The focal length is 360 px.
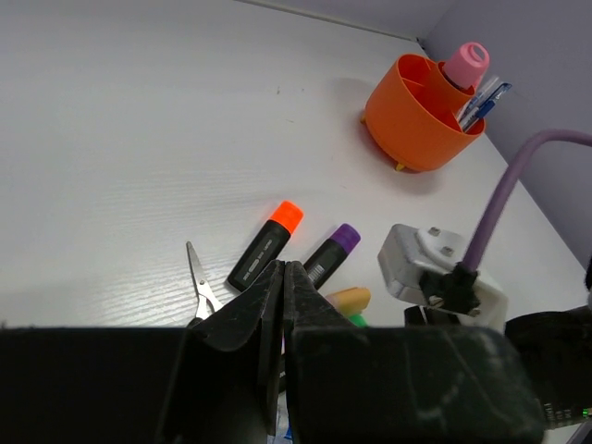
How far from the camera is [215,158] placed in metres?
0.368

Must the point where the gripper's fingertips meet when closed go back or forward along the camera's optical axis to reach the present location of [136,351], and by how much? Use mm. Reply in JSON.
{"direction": "back", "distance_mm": 117}

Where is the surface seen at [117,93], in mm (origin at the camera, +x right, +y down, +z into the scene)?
(-178, -132, 354)

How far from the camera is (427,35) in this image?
0.860 meters

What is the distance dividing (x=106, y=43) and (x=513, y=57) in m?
0.731

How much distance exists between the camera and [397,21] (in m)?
0.784

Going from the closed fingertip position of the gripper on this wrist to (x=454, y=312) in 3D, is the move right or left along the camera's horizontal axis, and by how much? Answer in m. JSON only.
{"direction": "right", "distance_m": 0.080}

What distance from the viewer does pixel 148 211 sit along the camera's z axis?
1.001ft

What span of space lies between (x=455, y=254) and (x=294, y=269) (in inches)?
3.40

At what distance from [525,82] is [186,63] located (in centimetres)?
65.1

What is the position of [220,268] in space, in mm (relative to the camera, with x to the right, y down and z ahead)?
(-66, 35, 308)

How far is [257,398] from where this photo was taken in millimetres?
75

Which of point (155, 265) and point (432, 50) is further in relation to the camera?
point (432, 50)

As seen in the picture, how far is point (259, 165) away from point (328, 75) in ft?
0.824

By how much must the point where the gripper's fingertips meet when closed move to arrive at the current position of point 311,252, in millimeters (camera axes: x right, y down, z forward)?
(18, 9, 212)

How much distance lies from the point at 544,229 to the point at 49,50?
738 millimetres

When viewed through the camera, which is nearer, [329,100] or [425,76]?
[425,76]

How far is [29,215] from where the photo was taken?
26.1 cm

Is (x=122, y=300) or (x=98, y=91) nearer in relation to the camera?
(x=122, y=300)

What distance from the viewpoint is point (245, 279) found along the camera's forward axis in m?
0.300

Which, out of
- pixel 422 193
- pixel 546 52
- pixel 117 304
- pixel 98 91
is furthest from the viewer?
pixel 546 52

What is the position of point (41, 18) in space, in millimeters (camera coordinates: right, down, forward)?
(-258, -210, 360)

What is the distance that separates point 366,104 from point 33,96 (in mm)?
383

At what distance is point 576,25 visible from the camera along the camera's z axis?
0.630 m

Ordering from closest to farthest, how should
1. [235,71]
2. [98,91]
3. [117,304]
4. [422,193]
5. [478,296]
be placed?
[478,296] < [117,304] < [98,91] < [235,71] < [422,193]

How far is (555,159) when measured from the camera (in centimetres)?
68.1

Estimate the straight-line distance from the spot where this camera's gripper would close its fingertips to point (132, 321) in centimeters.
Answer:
16.2
